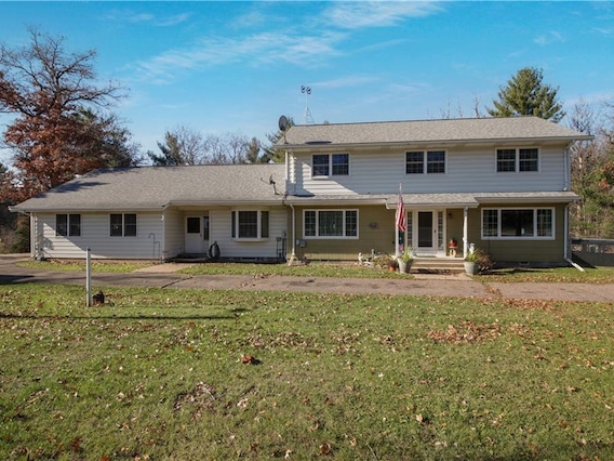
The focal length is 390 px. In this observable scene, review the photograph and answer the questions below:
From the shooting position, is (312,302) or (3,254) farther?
(3,254)

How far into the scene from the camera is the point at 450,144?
1685cm

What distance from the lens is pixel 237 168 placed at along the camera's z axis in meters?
22.3

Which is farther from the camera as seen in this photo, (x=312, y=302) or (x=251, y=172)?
(x=251, y=172)

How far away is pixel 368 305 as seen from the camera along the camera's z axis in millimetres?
9009

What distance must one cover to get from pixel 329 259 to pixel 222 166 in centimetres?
930

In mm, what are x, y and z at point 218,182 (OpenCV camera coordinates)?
(-4616, -2528, 20613)

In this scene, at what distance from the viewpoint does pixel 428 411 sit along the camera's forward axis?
4007 millimetres

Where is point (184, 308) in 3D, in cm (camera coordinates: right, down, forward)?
(-265, 169, 850)

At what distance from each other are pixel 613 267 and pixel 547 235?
2914 millimetres

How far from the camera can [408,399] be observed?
13.9 feet

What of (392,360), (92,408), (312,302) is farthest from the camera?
(312,302)

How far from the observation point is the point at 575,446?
134 inches

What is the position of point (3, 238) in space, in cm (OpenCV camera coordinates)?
(-2137, 57, 2795)

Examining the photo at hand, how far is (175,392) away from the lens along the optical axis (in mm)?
4491

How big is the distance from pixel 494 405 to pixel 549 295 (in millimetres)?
7644

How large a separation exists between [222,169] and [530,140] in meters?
15.5

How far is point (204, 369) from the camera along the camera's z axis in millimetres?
5078

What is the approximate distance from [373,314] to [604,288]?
26.6 ft

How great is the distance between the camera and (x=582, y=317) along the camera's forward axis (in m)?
7.83

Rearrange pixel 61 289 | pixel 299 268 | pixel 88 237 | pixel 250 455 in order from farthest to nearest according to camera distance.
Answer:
1. pixel 88 237
2. pixel 299 268
3. pixel 61 289
4. pixel 250 455

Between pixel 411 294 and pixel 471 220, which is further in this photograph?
pixel 471 220

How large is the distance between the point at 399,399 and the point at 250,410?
1.61 meters
